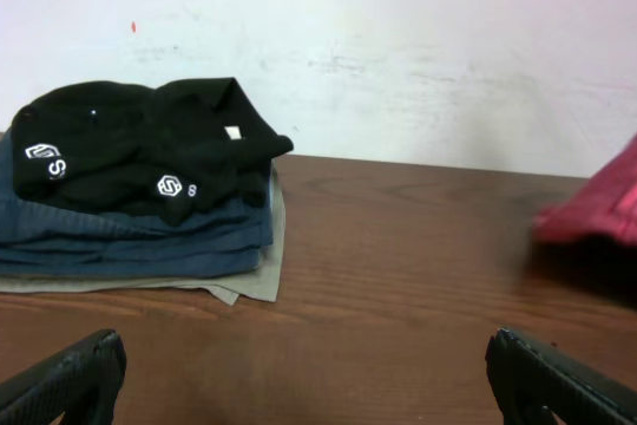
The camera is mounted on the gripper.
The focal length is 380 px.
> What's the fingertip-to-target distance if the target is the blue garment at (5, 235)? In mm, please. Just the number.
294
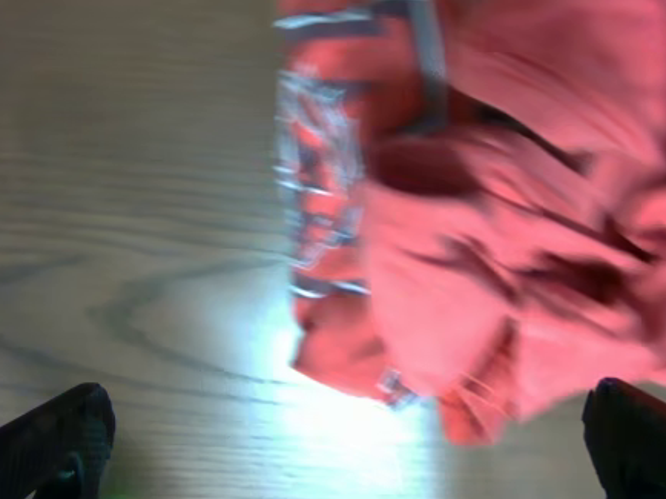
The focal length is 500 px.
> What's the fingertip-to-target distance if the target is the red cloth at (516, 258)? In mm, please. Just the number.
110
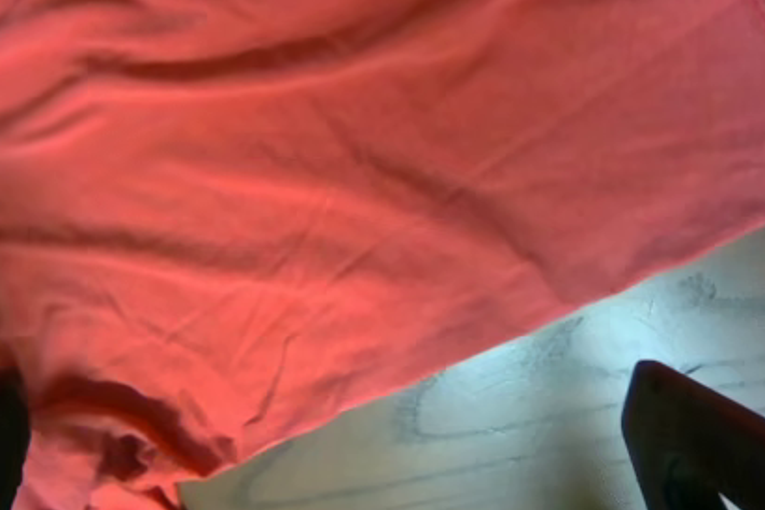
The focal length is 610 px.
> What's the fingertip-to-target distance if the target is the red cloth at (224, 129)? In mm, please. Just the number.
226
